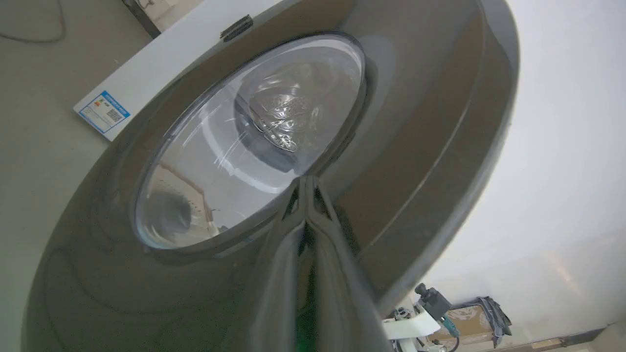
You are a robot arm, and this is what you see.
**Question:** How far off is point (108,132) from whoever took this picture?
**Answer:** around 580 mm

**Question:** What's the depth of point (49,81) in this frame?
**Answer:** around 500 mm

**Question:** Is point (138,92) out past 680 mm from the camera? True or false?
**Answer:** false

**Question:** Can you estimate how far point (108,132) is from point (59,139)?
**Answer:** around 100 mm

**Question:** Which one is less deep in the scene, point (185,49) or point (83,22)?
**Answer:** point (185,49)

